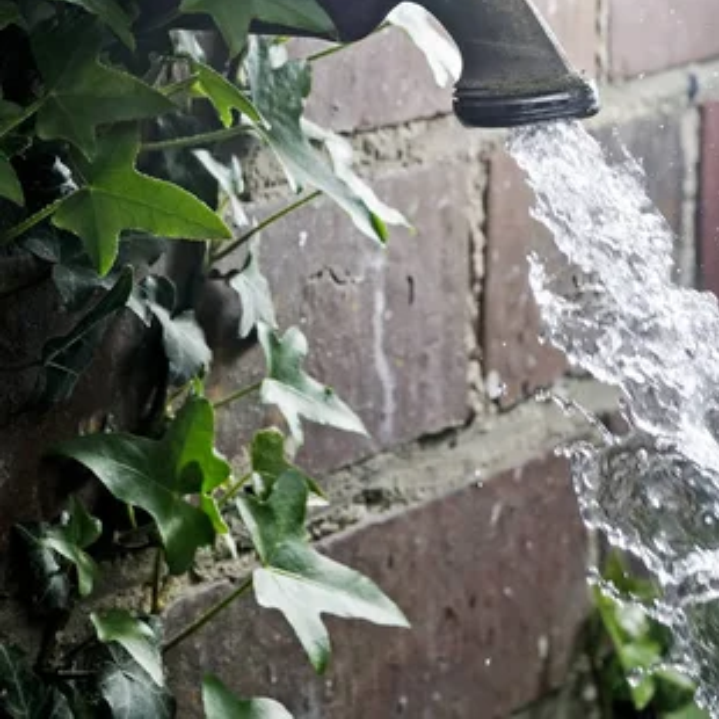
Work out whether the vine stem located at (263, 226) or the spot at pixel (699, 272) is the more distant one. Tell me briefly.
The spot at pixel (699, 272) is the more distant one.

Does the green leaf located at (307, 571) lie beyond 35 cm of the camera? Write 1 for yes and 0 for no.
1

Is the spot at pixel (66, 26) set back farther from the camera than the spot at pixel (601, 47)? Write 1 for yes and 0 for no.
0

